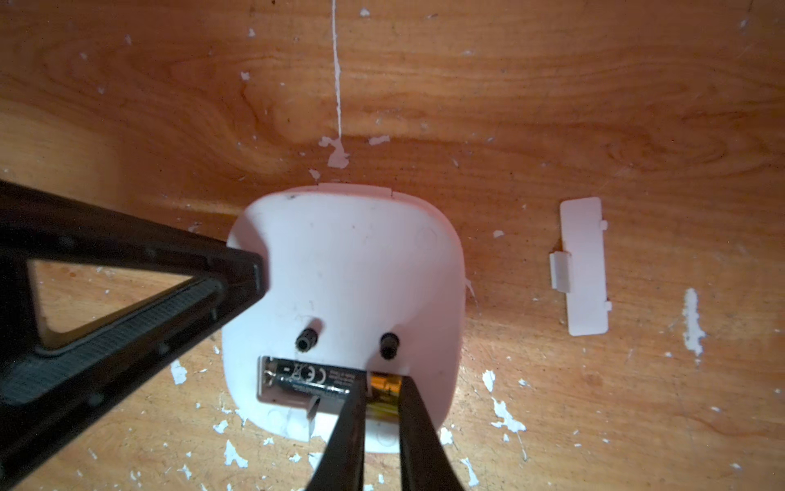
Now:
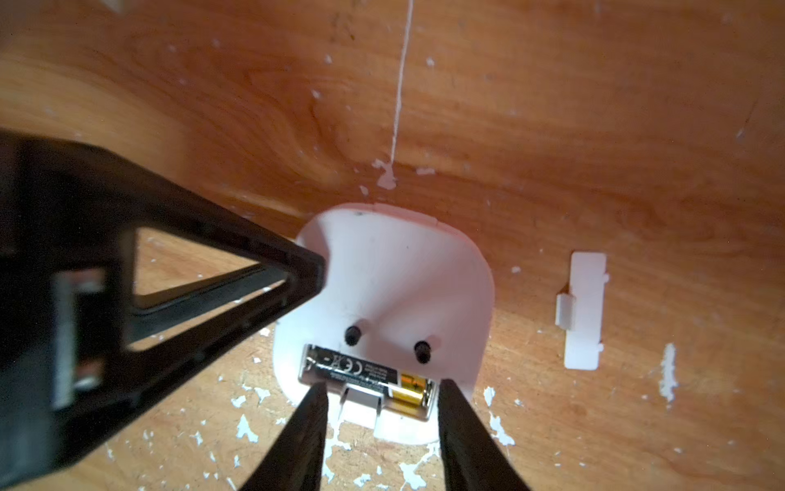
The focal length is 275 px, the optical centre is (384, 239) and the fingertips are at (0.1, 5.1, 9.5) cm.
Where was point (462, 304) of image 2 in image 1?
[427, 283]
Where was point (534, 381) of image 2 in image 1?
[538, 356]
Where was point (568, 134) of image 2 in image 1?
[536, 64]
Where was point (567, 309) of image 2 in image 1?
[563, 268]
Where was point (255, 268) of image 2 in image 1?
[193, 280]
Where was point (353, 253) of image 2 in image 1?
[294, 244]
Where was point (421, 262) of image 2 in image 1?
[373, 241]
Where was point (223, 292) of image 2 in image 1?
[155, 314]
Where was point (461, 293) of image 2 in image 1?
[425, 270]
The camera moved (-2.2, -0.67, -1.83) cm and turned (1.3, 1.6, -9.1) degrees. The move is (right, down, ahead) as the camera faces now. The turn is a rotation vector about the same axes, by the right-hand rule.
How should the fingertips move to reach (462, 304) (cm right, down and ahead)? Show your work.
In image 1: (427, 283)
Lens distortion: small
Corrected for the turn = (427, 283) rotated by (-1.3, -1.6, 9.1) degrees = (411, 295)
Shift in x = 411 - 462 = -51 px
Pixels from centre = 411 - 384 = 27 px
Depth = (focal length × move right - pixels from centre × move ahead) / shift = (275 × (-2.2) - 27 × (-1.83)) / (-51) = (-605 - (-49.41)) / (-51) = -555.59 / (-51) = 10.9 cm
Right of the camera ≈ 3.1 cm
Down from the camera ≈ 2.4 cm
Offset = (right, down, depth) - fingertips = (3.1, 2.4, 10.9) - (0.1, 5.1, 9.5) = (3.0, -2.7, 1.4) cm
Between the fingers? no
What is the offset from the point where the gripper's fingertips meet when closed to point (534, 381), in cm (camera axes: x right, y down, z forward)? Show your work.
In image 1: (538, 356)
Lens distortion: small
Corrected for the turn = (538, 356) rotated by (-1.3, -1.6, 9.1) degrees = (509, 384)
Shift in x = 509 - 534 = -25 px
Pixels from centre = 509 - 384 = 125 px
Depth = (focal length × move right - pixels from centre × move ahead) / shift = (275 × (-2.2) - 125 × (-1.83)) / (-25) = (-605 - (-228.75)) / (-25) = -376.25 / (-25) = 15.1 cm
Right of the camera ≈ 8.3 cm
Down from the camera ≈ 7.2 cm
Offset = (right, down, depth) - fingertips = (8.3, 7.2, 15.1) - (0.1, 5.1, 9.5) = (8.2, 2.1, 5.6) cm
Between the fingers? no
